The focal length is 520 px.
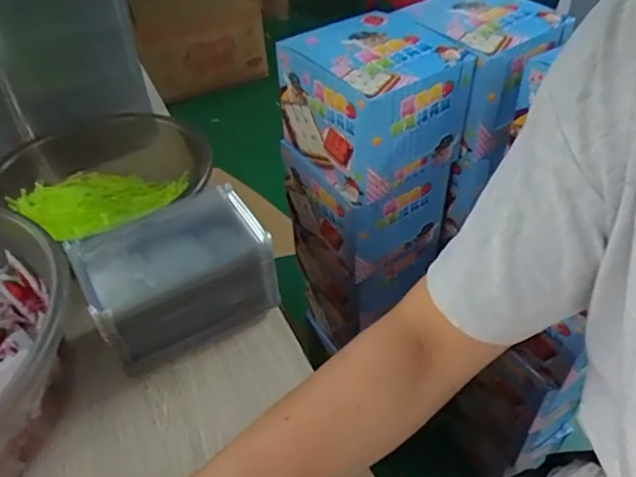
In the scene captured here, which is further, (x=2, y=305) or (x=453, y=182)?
(x=453, y=182)

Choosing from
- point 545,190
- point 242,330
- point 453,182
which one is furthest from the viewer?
point 453,182

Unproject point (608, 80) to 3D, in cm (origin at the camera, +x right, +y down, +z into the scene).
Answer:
(12.5, -6.8, 22.3)

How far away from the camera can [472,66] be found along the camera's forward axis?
21.70 inches

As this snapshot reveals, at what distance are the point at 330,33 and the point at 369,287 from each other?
13.16 inches

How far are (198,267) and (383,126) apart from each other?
0.749 feet

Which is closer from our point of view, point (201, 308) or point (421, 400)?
point (421, 400)

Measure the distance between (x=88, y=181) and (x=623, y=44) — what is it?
0.549 metres

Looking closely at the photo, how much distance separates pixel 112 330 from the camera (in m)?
0.374

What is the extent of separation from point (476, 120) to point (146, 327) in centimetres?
42.4

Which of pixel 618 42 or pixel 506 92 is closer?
pixel 618 42

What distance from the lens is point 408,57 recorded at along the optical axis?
54.5 cm

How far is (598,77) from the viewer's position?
227 mm

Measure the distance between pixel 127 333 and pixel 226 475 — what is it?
0.144 meters

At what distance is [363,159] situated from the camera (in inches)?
21.29

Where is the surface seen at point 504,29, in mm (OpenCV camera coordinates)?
(211, -236, 587)

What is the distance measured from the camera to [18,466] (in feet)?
1.151

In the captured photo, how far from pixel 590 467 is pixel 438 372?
0.430ft

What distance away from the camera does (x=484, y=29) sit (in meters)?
0.590

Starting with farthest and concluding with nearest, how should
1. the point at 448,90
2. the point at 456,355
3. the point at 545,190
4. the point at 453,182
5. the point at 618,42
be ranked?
the point at 453,182 > the point at 448,90 > the point at 456,355 > the point at 545,190 > the point at 618,42

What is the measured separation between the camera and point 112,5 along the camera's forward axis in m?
0.653

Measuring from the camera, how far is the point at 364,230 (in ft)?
2.014

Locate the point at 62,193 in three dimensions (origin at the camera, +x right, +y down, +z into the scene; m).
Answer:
(-0.284, -0.050, 0.575)
